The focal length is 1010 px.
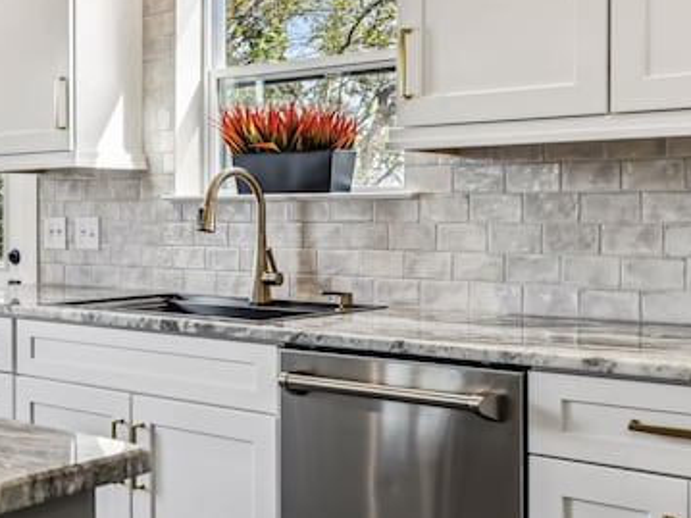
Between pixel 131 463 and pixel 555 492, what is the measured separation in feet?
3.58

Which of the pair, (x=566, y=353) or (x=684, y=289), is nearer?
(x=566, y=353)

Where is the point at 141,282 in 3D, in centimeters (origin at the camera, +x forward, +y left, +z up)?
(341, 70, -8)

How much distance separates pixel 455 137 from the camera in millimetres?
2343

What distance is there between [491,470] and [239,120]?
57.2 inches

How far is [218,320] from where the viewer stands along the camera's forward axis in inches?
94.7

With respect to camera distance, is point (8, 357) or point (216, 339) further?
point (8, 357)

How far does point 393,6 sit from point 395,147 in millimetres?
714

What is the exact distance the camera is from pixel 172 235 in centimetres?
333

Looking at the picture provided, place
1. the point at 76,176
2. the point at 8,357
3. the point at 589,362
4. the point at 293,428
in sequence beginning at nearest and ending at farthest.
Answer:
the point at 589,362 → the point at 293,428 → the point at 8,357 → the point at 76,176

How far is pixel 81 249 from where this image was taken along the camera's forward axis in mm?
3615

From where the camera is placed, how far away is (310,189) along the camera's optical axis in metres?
2.90

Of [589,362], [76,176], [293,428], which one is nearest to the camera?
[589,362]

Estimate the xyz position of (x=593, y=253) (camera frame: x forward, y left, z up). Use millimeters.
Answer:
(2488, -594, 15)

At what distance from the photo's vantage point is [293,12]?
3198 millimetres

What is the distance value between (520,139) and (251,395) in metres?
0.84

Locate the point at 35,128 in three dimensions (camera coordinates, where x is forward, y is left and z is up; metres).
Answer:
(3.24, 1.02, 0.43)

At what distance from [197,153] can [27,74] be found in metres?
0.62

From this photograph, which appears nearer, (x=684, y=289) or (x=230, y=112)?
(x=684, y=289)

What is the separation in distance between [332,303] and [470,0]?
1011 millimetres

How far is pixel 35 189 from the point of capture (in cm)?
376

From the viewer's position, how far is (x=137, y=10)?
3368 millimetres

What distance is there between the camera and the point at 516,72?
2246 millimetres
